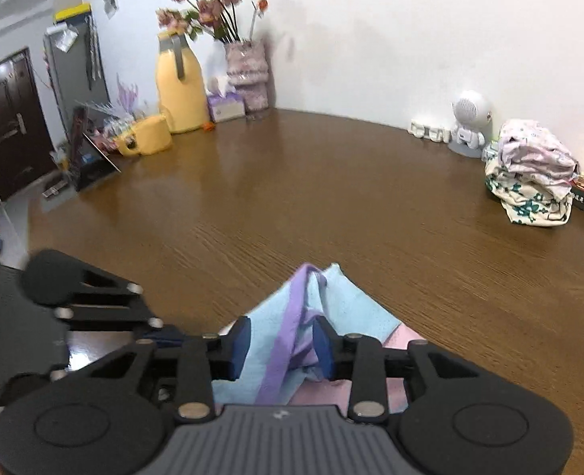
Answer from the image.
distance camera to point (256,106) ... 0.921 m
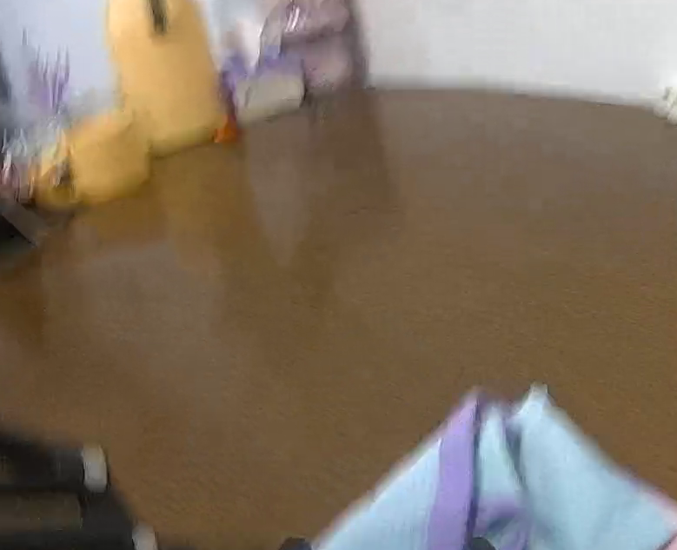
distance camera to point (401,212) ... 0.504 m
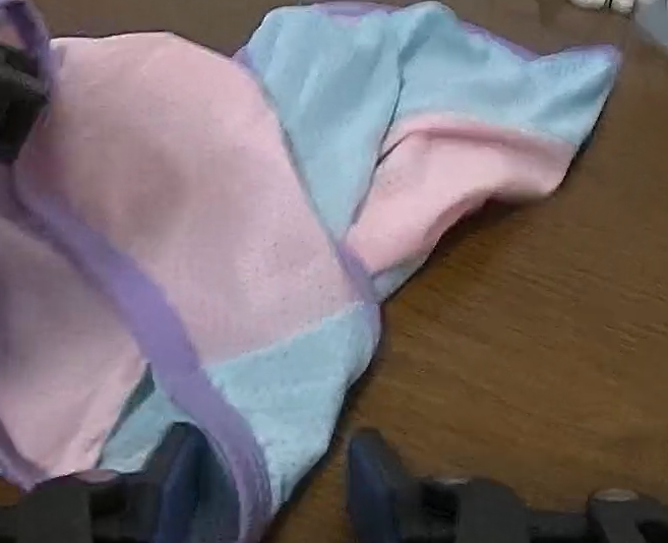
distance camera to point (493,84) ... 0.289 m
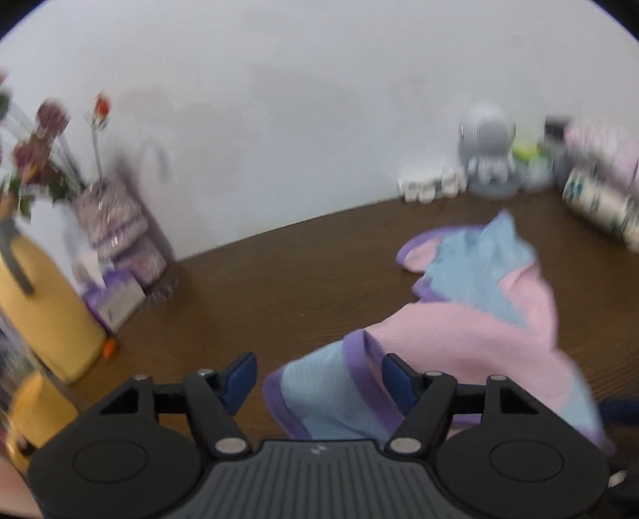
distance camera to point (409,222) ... 0.387 m
